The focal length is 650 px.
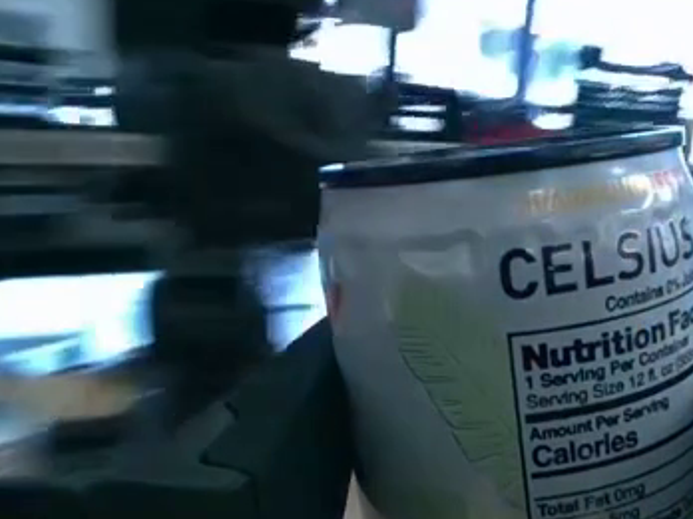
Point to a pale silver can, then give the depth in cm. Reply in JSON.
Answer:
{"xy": [522, 374], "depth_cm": 7.1}

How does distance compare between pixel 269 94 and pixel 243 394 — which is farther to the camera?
pixel 269 94

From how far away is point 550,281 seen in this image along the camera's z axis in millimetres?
69

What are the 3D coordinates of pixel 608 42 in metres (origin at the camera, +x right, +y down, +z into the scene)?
(1.328, -1.111, 3.076)

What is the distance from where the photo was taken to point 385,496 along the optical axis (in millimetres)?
85

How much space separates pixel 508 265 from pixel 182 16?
0.223 m

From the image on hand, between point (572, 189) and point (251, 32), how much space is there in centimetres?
21.1

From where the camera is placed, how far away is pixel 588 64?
309.1cm

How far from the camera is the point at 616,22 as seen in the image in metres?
3.053

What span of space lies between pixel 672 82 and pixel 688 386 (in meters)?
3.651

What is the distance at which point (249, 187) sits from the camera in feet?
0.701

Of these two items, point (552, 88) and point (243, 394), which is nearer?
point (243, 394)

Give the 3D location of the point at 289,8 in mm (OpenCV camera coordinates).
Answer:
(-21, -96, 252)

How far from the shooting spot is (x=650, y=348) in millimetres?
71

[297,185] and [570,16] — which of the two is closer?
[297,185]

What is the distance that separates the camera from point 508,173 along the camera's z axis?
70 mm

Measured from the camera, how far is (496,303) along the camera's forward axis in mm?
70

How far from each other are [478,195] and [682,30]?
12.188 ft
